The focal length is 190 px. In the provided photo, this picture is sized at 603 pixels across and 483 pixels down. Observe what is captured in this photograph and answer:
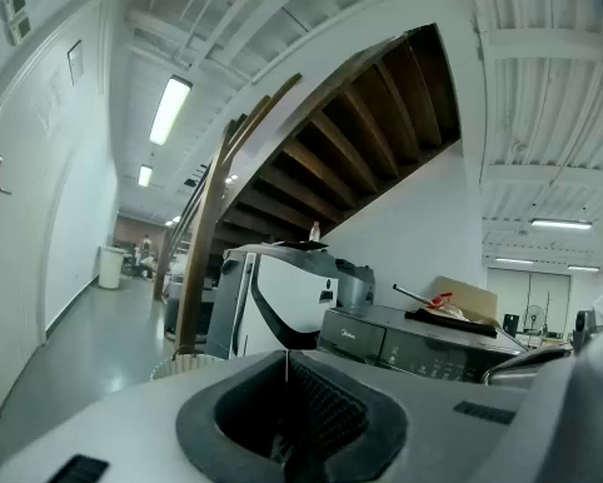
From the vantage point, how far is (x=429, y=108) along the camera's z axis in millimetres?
1223

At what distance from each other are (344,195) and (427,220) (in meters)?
0.831

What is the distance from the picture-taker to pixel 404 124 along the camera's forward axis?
4.298 feet

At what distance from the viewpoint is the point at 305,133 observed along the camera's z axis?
4.157 feet

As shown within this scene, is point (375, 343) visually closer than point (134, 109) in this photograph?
Yes

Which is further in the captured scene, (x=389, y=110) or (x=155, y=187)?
(x=155, y=187)

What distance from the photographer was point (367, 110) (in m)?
1.231

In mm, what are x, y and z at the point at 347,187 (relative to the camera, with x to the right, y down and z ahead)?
(471, -563, 1913)

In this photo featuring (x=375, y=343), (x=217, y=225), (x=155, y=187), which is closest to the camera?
(x=375, y=343)

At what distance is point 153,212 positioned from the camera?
3962mm

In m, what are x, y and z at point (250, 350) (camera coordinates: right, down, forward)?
(-0.239, 0.526, 0.797)

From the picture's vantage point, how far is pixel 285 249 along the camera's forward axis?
0.936 metres

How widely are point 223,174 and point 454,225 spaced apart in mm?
2168

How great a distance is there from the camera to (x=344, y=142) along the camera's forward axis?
55.15 inches

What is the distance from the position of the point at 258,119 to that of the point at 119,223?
451.5cm

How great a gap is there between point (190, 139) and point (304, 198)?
6.413ft

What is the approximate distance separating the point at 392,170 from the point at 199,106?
84.89 inches

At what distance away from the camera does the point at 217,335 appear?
95.8cm

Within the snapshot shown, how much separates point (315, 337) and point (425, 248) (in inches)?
53.04

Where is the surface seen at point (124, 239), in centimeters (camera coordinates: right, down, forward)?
(-425.9, -13.5, 348.4)

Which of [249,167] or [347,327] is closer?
[347,327]

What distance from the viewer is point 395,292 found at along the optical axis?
1.632 metres

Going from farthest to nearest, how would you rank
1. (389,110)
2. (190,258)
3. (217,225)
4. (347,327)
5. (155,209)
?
(155,209), (217,225), (190,258), (389,110), (347,327)
